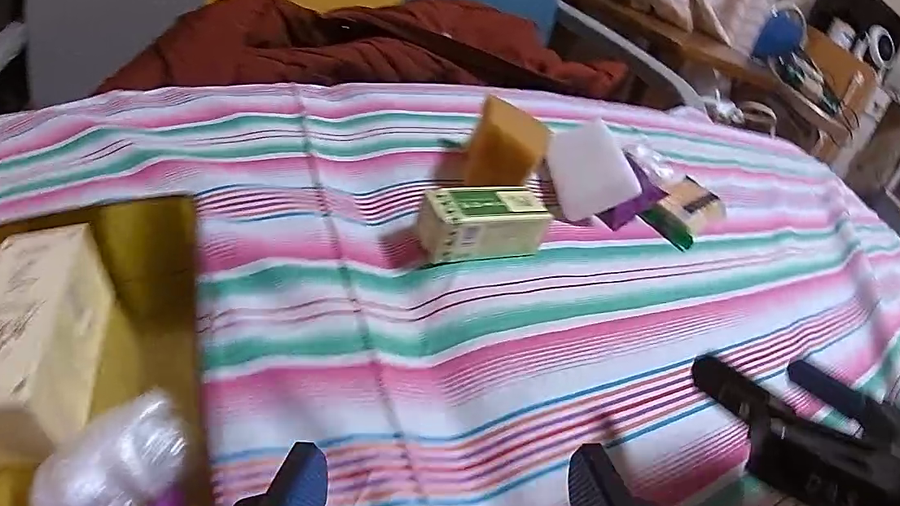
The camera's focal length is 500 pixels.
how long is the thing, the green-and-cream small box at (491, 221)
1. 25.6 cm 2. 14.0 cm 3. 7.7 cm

3.

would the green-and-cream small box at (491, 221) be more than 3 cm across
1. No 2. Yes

2.

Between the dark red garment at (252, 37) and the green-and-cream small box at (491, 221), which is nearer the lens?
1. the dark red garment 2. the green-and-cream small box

2.

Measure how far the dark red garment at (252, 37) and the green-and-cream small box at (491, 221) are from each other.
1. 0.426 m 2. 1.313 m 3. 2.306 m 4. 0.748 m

1.

